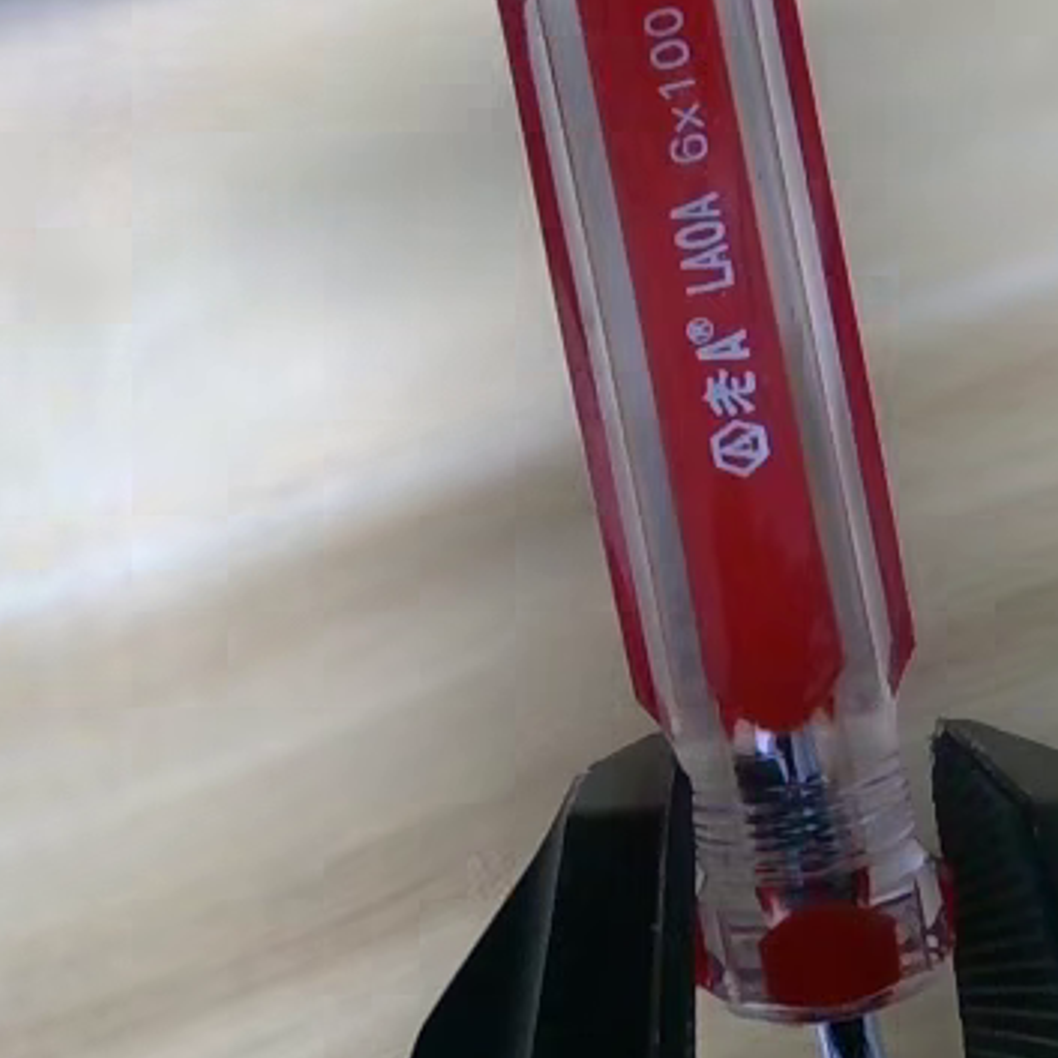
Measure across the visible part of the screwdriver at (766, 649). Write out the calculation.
Physical size ≈ 2.3 cm
Edge pixels: (629, 675), (909, 622)
Apparent size = √((909 - 629)² + (675 - 622)²) = 285 px
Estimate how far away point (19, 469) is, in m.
0.17
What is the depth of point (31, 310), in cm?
18.1
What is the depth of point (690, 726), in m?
0.10
